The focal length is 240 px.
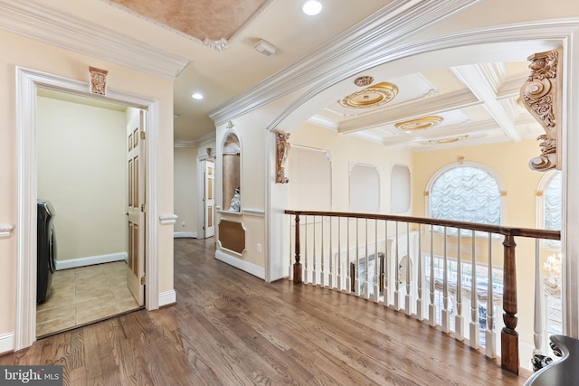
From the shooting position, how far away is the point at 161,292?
8.14 ft

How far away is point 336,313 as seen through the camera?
7.72 feet

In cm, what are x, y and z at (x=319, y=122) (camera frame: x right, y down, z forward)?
(57, -133, 450)

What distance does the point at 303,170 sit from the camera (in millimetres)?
4238

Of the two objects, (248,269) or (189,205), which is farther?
(189,205)

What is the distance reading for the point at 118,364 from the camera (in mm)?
1640

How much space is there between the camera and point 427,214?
23.2ft

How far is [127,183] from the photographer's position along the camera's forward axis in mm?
3566

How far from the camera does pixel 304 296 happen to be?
9.07ft

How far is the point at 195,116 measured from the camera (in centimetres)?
441

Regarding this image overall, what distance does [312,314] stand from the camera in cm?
234

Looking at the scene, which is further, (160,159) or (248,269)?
(248,269)

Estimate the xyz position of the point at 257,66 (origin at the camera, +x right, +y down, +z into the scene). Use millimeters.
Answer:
(-364, -1435, 2703)

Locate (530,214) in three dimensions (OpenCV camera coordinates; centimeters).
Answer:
(549, 49, 543)

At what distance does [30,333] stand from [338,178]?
4.54 metres

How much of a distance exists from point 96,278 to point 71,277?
0.40 meters

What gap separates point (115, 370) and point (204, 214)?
4.84 meters

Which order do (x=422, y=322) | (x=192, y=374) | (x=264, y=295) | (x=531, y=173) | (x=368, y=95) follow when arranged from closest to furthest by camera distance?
(x=192, y=374) → (x=422, y=322) → (x=264, y=295) → (x=368, y=95) → (x=531, y=173)

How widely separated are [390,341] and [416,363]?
0.85ft

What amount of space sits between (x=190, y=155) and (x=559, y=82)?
6511 millimetres

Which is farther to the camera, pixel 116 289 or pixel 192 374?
pixel 116 289

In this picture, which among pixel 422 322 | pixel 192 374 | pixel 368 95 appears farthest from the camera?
pixel 368 95

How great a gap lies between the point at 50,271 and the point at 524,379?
4.25 m
